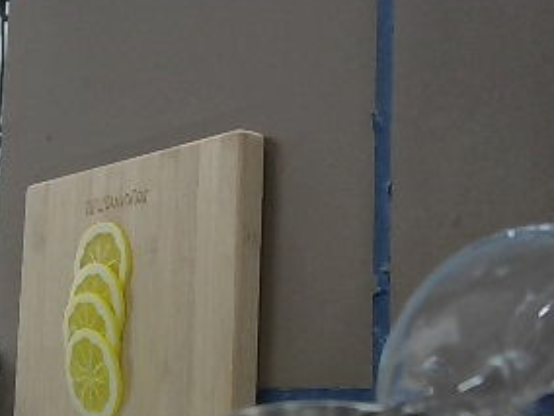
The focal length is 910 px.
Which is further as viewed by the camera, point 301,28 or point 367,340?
point 301,28

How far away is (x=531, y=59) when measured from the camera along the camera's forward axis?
1.260 feet

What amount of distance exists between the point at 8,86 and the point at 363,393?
448mm

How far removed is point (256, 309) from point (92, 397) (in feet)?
0.456

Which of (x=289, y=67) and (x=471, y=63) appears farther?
(x=289, y=67)

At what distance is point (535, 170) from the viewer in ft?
1.230

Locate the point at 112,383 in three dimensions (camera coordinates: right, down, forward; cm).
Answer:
(-9.9, 10.5, 53.4)

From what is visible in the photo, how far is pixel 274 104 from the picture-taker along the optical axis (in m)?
0.497

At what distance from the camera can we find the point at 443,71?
1.368 ft

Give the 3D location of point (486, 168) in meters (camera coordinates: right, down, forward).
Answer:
(0.089, -0.016, 0.391)

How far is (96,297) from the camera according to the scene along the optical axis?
55.0 cm

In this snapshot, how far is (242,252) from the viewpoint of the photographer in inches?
18.86

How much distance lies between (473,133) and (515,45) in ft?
0.130

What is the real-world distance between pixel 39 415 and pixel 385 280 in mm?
298

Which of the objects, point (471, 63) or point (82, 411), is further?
point (82, 411)

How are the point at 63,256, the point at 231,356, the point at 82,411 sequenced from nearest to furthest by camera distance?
the point at 231,356 < the point at 82,411 < the point at 63,256

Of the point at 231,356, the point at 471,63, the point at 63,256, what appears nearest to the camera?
the point at 471,63

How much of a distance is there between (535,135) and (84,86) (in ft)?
1.202

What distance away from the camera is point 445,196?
405mm

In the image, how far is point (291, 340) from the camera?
18.14 inches

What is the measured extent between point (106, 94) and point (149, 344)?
0.628 feet

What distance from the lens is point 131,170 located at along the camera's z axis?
55.9cm

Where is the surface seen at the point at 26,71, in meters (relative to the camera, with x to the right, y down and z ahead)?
(-0.197, -0.107, 0.718)
